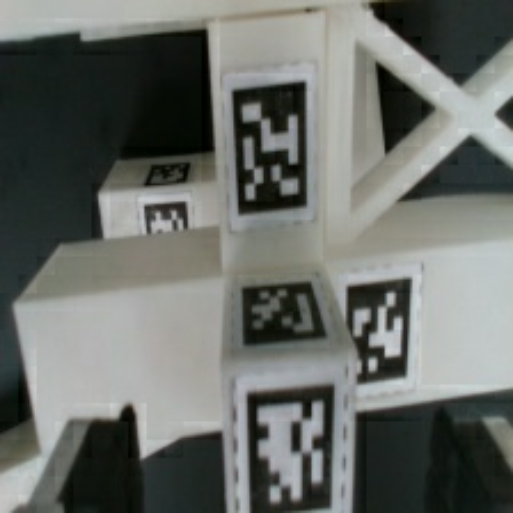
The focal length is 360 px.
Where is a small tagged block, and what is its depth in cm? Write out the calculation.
Pixel: (289, 356)
Endpoints: (223, 392), (353, 392)
Size in pixels = 353 - 223 = 130 px
Real size ~ 3.0 cm
Depth = focal length * real size / size in pixels = 360 * 3.0 / 130 = 8.3 cm
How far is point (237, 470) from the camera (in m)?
0.085
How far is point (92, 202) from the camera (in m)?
0.203
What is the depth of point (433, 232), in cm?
11.7
